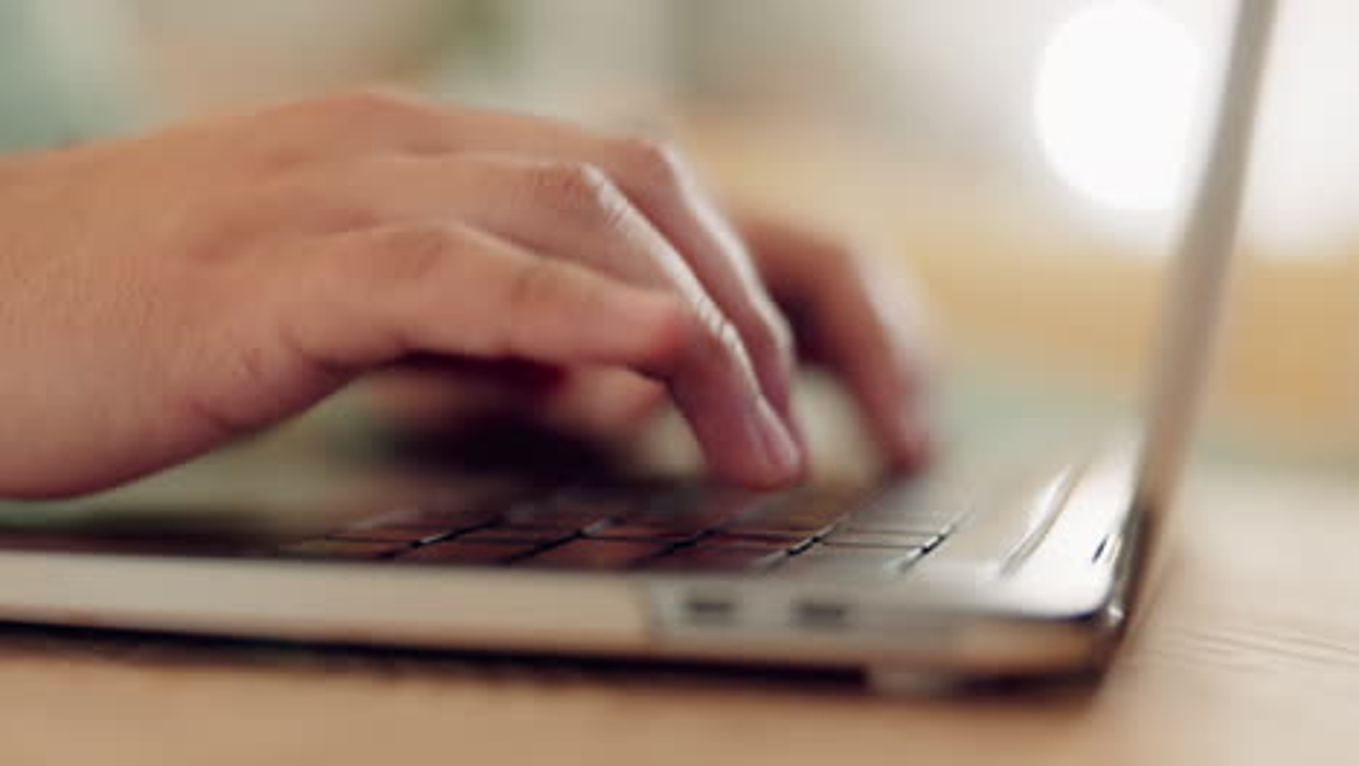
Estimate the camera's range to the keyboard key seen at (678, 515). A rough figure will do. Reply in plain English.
Depth: 34 centimeters.
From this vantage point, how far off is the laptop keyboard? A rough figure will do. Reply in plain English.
I'd estimate 31 centimeters.
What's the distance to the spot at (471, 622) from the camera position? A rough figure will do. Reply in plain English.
That's 26 centimeters.
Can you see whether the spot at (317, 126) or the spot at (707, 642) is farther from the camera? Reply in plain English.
Probably the spot at (317, 126).
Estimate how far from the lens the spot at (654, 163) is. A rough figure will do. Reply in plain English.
Somewhere near 33 centimeters.
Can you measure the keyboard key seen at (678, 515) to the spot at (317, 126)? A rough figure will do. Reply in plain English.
I'd say 9 centimeters.
